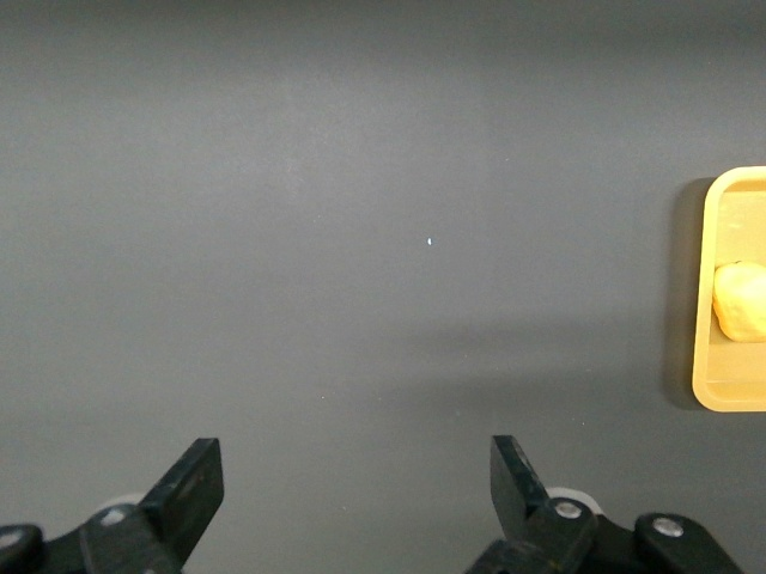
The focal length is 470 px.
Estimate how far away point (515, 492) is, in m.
0.122
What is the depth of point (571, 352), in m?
0.532
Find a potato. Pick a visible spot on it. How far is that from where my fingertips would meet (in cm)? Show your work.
Where the fingertips would meet: at (357, 467), depth ≈ 16.4 cm
Potato: at (743, 299), depth ≈ 47.2 cm
Forward = object depth - fingertip depth = 47.2 - 16.4 = 30.8 cm
Right of the fingertips ≈ 37.7 cm
Down from the fingertips ≈ -5.5 cm
Distance = √(forward² + right² + down²) = √(30.8² + 37.7² + (-5.5)²) = 49.0 cm
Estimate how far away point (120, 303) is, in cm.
54.0
